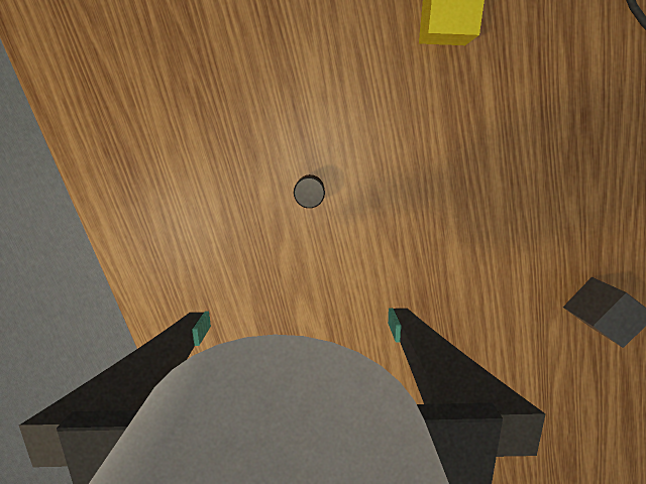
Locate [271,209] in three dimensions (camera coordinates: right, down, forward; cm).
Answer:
(-4.1, -2.6, 25.5)

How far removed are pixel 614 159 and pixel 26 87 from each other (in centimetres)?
43.3

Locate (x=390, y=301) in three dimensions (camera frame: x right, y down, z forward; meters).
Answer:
(0.057, 0.051, 0.277)

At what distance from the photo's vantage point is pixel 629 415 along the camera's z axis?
12.26 inches

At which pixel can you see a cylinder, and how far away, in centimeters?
(309, 192), 22.6 centimeters

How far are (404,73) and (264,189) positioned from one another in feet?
0.428

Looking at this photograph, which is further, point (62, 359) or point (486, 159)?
point (62, 359)

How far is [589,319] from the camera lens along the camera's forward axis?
25.4 centimetres

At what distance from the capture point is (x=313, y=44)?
0.226 meters

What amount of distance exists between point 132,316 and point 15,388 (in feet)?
4.265

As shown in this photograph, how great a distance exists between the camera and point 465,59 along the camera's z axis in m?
0.230

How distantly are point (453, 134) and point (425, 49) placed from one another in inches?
2.43

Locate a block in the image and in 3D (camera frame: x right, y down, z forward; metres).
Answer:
[608, 311], at (0.214, 0.052, 0.246)

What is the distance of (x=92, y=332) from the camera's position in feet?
3.501

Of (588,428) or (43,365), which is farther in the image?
(43,365)

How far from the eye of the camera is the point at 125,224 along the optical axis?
25.7cm

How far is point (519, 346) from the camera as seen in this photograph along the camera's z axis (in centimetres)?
29.0

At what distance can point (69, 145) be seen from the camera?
24.1 cm

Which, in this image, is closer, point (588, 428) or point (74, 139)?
point (74, 139)
